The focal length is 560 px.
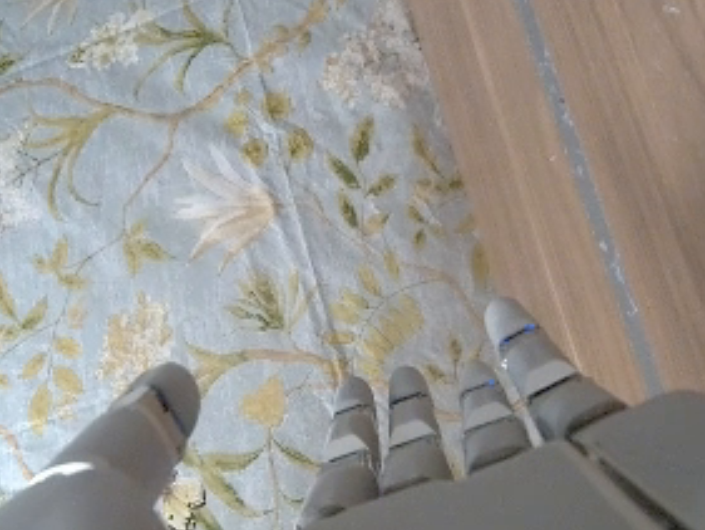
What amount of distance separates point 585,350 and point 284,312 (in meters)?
0.265

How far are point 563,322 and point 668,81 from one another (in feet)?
0.646

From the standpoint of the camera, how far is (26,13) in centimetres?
68.2

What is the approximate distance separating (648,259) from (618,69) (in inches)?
2.94

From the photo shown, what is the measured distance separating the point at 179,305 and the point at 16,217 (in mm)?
206

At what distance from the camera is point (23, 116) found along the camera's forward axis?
0.619 m

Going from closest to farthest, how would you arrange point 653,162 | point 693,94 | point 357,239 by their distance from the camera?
point 693,94, point 653,162, point 357,239

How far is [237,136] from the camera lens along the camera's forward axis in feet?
1.913

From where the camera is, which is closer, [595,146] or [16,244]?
[595,146]

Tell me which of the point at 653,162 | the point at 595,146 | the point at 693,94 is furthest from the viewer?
the point at 595,146

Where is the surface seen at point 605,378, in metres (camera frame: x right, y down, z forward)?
(0.150, 0.063, 0.332)

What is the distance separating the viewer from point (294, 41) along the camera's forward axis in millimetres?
624

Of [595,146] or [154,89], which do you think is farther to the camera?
[154,89]

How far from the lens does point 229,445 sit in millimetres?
468

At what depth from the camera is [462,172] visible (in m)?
0.561

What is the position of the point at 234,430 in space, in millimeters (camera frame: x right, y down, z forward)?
(-104, 135, 472)

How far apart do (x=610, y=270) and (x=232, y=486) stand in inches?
13.12

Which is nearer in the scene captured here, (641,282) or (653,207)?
(653,207)

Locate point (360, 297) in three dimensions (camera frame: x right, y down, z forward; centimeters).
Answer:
(0.6, 3.1, 52.4)

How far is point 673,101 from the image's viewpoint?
0.212m

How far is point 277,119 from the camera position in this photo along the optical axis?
0.590m

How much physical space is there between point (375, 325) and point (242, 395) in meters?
0.135

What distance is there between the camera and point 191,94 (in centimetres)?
60.7
